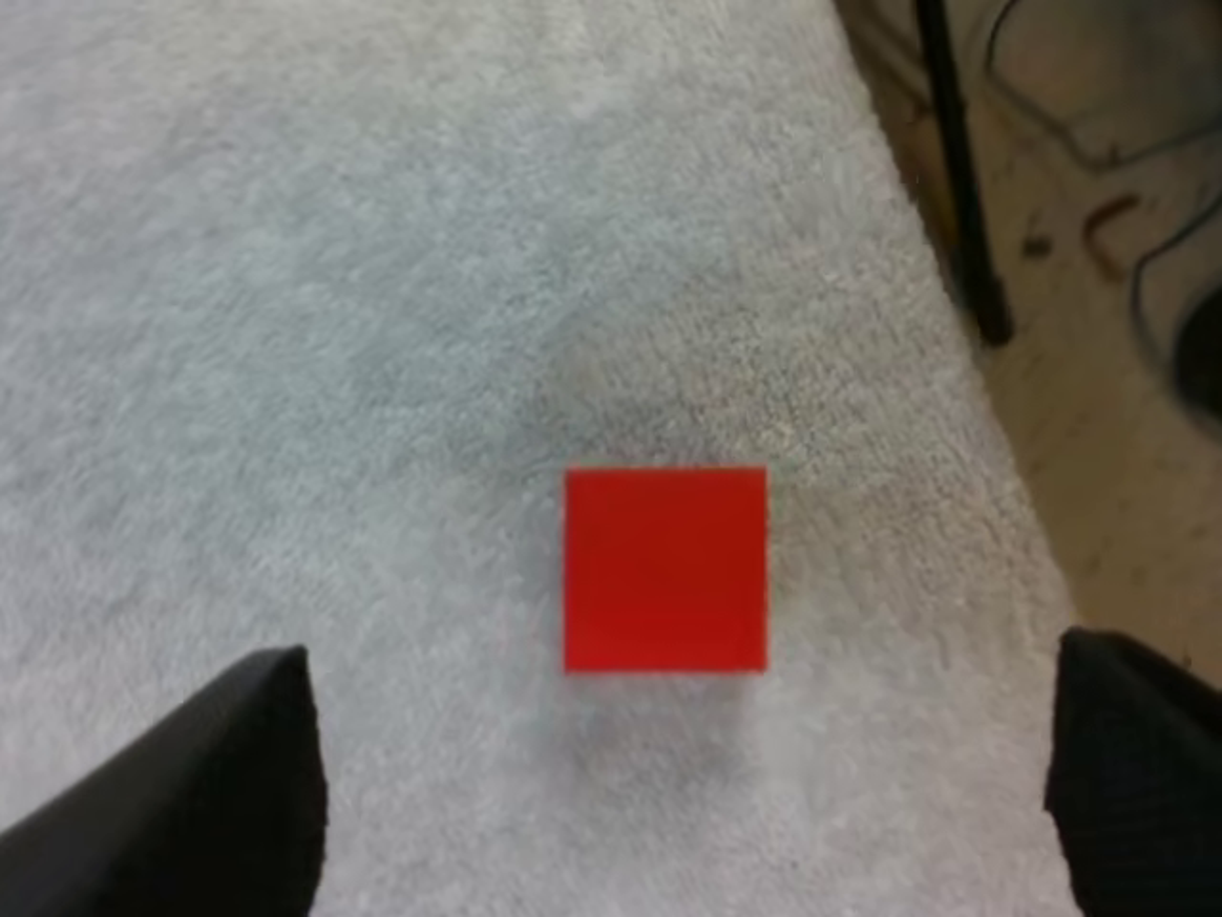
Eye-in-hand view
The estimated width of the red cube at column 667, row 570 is 3.9 centimeters.
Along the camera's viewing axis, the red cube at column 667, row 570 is 22.3 centimeters out.
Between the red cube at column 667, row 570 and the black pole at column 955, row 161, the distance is 79.4 centimeters.
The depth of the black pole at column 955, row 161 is 92.6 centimeters.
